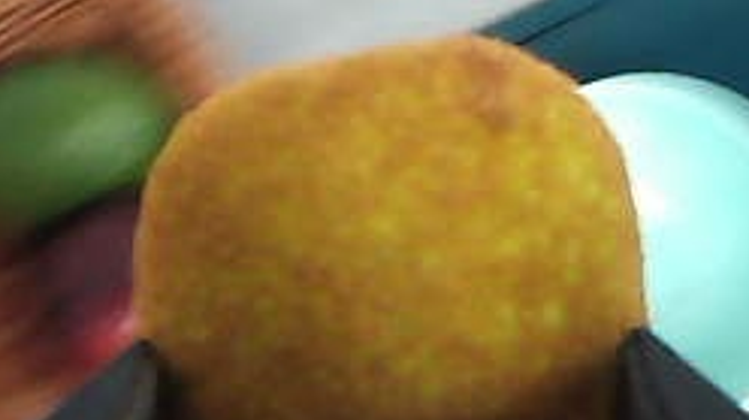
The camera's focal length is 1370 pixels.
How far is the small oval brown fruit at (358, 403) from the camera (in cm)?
11.5
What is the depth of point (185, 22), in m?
0.473
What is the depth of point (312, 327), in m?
0.109
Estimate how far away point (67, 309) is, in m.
0.426
